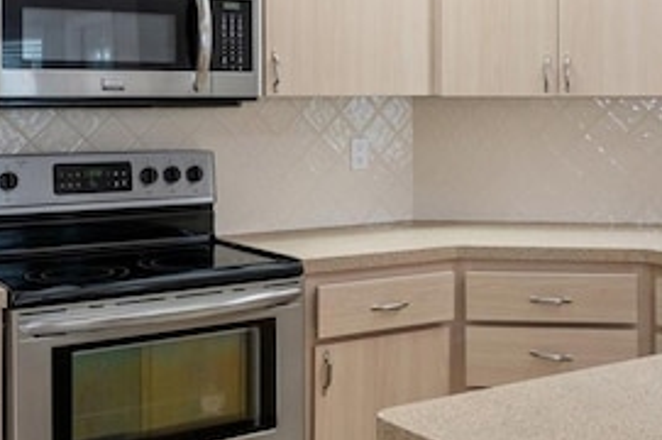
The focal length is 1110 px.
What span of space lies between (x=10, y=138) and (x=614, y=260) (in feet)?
5.93

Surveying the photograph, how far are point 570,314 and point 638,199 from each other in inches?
29.1

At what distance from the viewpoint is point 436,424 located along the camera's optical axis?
155 cm

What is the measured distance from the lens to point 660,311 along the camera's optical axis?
10.8 ft

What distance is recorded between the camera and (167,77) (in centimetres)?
318

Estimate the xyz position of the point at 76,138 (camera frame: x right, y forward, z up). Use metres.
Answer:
(-0.75, 3.44, 0.25)

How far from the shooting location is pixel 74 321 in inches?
111

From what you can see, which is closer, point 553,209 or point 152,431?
point 152,431

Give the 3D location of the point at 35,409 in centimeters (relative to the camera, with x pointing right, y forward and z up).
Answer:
(-69, 282, -44)

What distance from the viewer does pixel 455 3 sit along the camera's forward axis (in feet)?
12.0

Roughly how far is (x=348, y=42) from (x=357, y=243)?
640 mm

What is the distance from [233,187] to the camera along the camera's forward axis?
12.2 ft

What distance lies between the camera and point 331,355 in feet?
10.7

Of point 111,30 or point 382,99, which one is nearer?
point 111,30

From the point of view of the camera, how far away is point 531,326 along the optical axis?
11.2ft

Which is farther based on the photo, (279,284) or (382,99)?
(382,99)

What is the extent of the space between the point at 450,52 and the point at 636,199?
2.88 feet

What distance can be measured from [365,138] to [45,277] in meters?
1.38

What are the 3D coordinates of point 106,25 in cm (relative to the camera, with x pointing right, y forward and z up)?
(-60, 309, 53)

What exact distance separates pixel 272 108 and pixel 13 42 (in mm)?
1022

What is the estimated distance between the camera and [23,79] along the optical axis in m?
2.96
